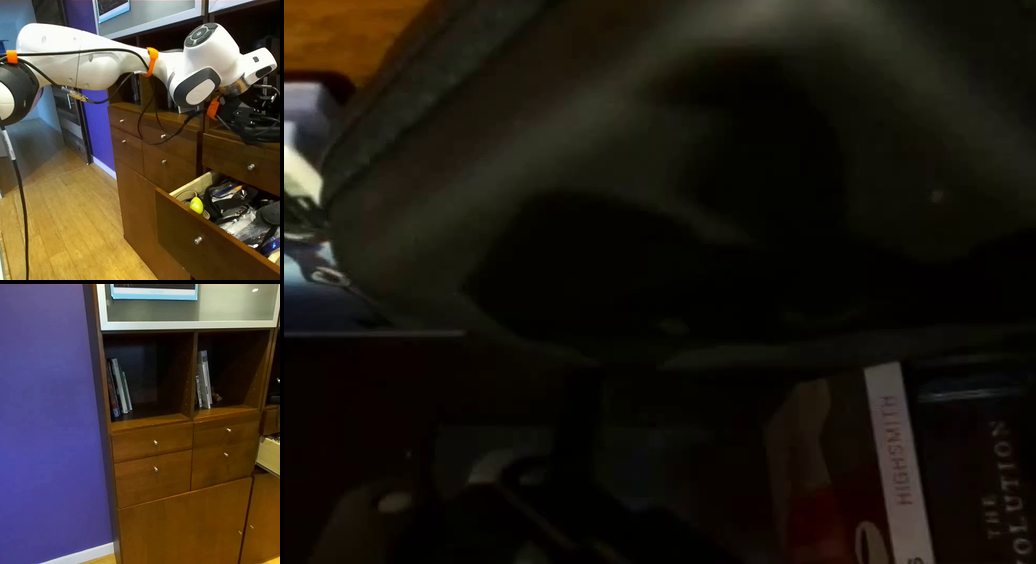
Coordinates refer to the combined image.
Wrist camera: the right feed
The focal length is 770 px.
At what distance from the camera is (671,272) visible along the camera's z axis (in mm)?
119

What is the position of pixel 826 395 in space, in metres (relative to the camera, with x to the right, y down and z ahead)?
(0.056, 0.038, 0.256)

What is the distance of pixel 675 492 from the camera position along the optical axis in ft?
1.53

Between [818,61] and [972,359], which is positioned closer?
[818,61]

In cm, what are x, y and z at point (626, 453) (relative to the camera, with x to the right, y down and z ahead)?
(-2.1, 10.7, 47.6)

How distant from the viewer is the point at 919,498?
215 millimetres

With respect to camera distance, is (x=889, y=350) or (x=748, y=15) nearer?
(x=748, y=15)

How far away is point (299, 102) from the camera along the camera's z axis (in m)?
0.14

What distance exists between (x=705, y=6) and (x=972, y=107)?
0.106 ft

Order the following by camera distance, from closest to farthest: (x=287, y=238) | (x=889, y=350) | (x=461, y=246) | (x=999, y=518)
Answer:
(x=461, y=246), (x=889, y=350), (x=287, y=238), (x=999, y=518)

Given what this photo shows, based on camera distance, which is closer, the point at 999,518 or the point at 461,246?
the point at 461,246

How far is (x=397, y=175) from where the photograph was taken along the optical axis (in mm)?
112

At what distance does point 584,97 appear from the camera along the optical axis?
0.285ft

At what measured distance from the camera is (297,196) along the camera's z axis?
153 mm

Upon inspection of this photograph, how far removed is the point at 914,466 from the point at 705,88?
169 millimetres

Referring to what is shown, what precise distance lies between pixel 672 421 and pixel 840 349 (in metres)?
0.33

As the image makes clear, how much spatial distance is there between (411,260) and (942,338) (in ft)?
0.30

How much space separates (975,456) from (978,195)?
0.14 metres

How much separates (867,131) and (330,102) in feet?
0.34

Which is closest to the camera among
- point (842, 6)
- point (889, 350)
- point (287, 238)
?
point (842, 6)

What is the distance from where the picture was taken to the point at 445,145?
104mm

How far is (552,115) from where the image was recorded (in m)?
0.09

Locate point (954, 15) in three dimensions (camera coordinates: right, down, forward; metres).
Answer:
(0.030, -0.027, 0.078)
